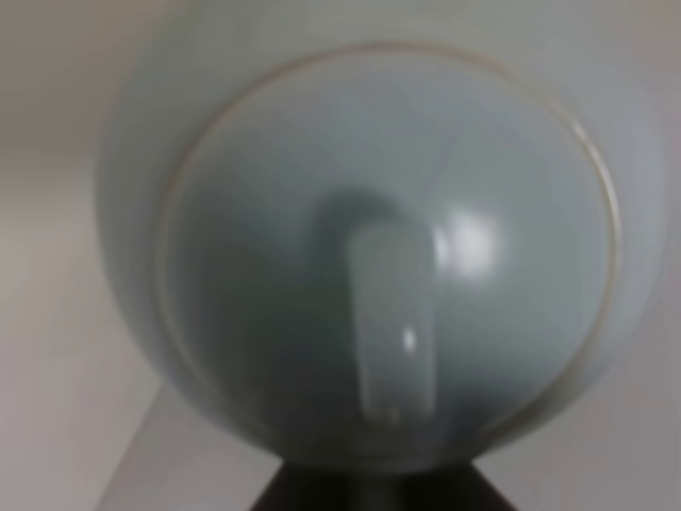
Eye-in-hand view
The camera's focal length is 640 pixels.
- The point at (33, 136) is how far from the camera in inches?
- 6.9 inches
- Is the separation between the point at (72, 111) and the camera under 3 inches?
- no
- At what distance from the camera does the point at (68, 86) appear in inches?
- 6.7 inches
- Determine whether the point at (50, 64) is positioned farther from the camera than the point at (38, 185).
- no
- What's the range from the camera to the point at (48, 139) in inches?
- 7.0 inches
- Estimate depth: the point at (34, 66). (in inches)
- 6.2 inches
